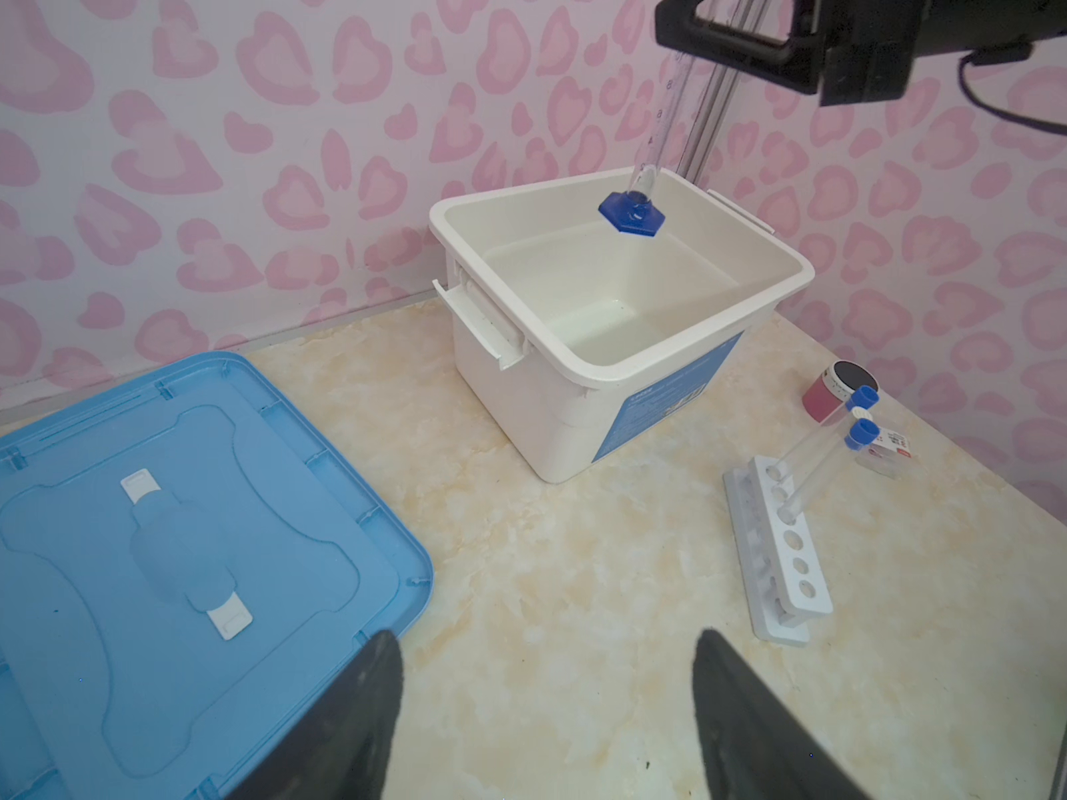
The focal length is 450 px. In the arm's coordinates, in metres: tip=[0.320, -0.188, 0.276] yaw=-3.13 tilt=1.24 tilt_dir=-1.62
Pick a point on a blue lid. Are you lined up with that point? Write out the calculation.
Blue lid: at (166, 562)
Going straight down, the gripper lands at: (465, 793)
Error right in the picture ≈ -0.234 m
Error up in the picture ≈ 0.122 m
Picture right, in the arm's axes = (cos(yaw), sin(yaw)) = (cos(-3.13), sin(-3.13)) = (-1.000, -0.012)
Picture up, in the arm's axes = (-sin(yaw), cos(yaw)) = (0.012, -1.000)
Move = error right × picture right + error up × picture up = -0.234 × (-1.000, -0.012) + 0.122 × (0.012, -1.000) = (0.235, -0.119) m
Target = tip + move = (0.320, -0.188) + (0.235, -0.119) = (0.555, -0.307) m
Length of the move = √(0.235² + (-0.119)²) = 0.263 m
Lined up (within 0.02 m)? 0.263 ≥ 0.02, so no
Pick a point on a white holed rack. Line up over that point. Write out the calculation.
White holed rack: at (783, 579)
Going straight down, the gripper lands at: (465, 793)
Error right in the picture ≈ 0.241 m
Error up in the picture ≈ 0.125 m
Picture right, in the arm's axes = (cos(yaw), sin(yaw)) = (cos(-3.13), sin(-3.13)) = (-1.000, -0.012)
Picture up, in the arm's axes = (-sin(yaw), cos(yaw)) = (0.012, -1.000)
Move = error right × picture right + error up × picture up = 0.241 × (-1.000, -0.012) + 0.125 × (0.012, -1.000) = (-0.239, -0.128) m
Target = tip + move = (0.320, -0.188) + (-0.239, -0.128) = (0.081, -0.316) m
Length of the move = √((-0.239)² + (-0.128)²) = 0.271 m
Already lined up (within 0.02 m)? 0.271 ≥ 0.02, so no
